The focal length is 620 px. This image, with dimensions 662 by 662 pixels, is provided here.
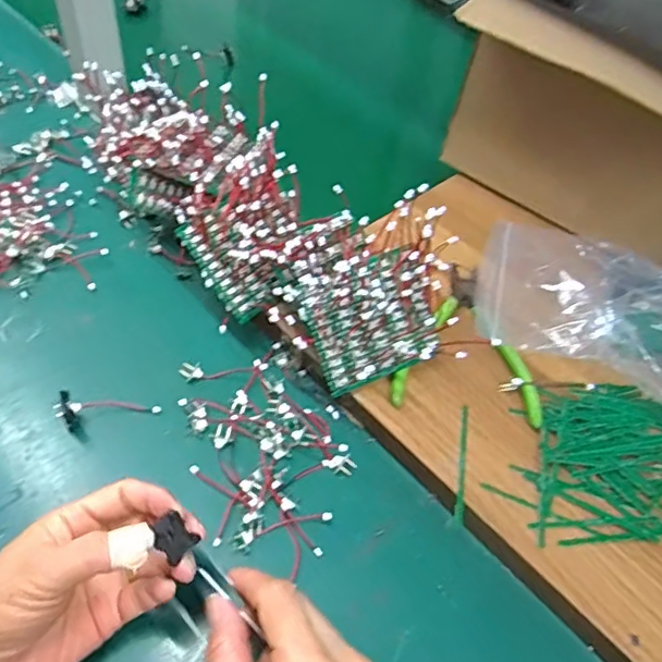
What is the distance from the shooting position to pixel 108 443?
0.425 m

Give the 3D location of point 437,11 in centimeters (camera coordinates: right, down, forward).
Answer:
(15.5, -46.5, 90.3)

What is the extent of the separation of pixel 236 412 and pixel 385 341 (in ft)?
0.387

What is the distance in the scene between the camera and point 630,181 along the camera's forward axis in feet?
1.646

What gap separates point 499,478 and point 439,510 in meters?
0.045

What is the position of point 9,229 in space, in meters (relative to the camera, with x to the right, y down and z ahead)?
(-0.270, -0.085, 0.520)

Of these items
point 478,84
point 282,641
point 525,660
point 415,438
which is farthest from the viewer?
point 478,84

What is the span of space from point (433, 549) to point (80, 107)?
549 mm

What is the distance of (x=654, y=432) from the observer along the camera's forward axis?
433 mm

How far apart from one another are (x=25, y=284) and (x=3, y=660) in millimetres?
290

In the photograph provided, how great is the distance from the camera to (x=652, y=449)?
424 mm

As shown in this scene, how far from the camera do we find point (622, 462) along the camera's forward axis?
1.360 feet

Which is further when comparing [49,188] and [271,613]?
[49,188]

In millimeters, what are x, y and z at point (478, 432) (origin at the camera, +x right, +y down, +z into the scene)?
(101, 70, 424)

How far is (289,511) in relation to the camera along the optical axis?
40.2 cm

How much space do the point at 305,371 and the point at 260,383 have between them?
0.118 ft

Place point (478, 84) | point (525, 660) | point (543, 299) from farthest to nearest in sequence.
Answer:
point (478, 84)
point (543, 299)
point (525, 660)

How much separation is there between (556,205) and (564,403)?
0.653ft

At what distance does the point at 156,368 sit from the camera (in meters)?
0.459

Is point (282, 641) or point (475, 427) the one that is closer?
point (282, 641)

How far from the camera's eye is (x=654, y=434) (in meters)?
0.431

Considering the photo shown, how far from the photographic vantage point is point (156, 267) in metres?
0.522

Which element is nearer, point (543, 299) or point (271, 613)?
point (271, 613)
